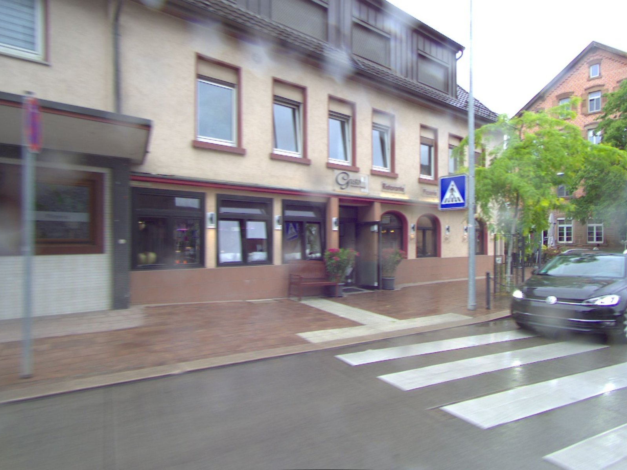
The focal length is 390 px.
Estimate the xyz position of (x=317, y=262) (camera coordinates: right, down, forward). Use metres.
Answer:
(0.13, 0.74, 10.68)

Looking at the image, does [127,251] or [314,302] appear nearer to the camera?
[127,251]

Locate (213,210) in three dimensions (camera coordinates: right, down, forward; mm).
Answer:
(-2310, -546, 9059)

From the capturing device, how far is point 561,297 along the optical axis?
6.03 metres

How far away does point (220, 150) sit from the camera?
9213mm

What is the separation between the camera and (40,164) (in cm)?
677

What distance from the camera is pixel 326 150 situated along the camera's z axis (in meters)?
11.2

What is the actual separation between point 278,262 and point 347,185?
3.35 meters

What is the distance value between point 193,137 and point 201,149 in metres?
0.30

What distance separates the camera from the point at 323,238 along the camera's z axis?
1110 centimetres

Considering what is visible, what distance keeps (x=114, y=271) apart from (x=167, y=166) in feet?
7.90

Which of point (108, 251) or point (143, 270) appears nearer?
point (108, 251)

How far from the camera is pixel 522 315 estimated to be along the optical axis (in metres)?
6.38

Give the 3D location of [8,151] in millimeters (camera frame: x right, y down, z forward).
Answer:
(-4917, -1298, 6444)

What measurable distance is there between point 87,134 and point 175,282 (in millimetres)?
3250

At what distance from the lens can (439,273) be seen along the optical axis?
14780mm

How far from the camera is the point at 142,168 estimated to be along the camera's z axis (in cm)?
818

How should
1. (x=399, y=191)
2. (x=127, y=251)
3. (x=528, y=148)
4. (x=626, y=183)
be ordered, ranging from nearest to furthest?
(x=127, y=251), (x=528, y=148), (x=399, y=191), (x=626, y=183)

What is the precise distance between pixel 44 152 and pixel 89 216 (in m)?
1.23

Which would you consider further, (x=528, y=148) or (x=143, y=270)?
(x=528, y=148)

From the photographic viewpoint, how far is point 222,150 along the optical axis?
9.25m

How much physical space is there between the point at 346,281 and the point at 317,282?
2.29 m

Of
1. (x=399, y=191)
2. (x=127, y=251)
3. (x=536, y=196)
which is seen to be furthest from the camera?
(x=399, y=191)
